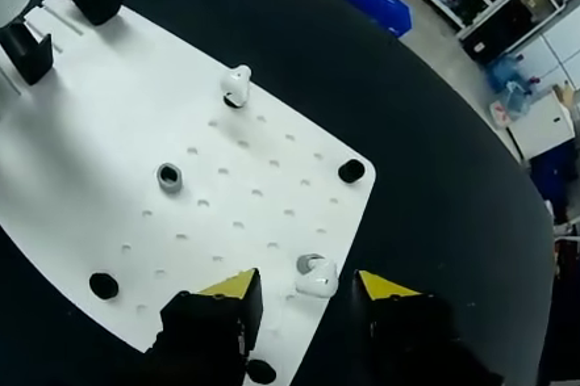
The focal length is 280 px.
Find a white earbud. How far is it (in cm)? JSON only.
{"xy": [237, 80], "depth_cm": 12.0}
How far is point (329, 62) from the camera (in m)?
0.211
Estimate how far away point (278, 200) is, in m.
0.144
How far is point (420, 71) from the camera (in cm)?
27.1
